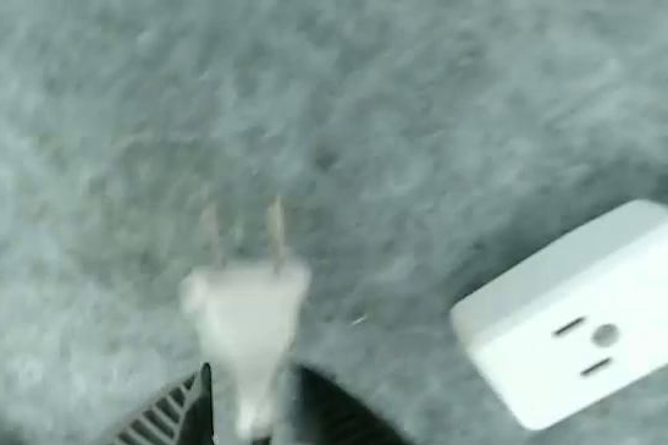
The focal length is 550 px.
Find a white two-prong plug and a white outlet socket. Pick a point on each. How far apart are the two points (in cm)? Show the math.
White two-prong plug: at (244, 314), depth: about 11.4 cm
White outlet socket: at (570, 319), depth: about 11.3 cm
Offset across the image: about 6.7 cm
Depth offset = 11.4 - 11.3 = 0.1 cm
Total distance = sqrt(offset across the image^2 + depth offset^2) = sqrt(6.7^2 + 0.1^2) = 6.7 cm
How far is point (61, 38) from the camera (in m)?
0.116
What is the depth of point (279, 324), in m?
0.115
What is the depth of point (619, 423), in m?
0.148
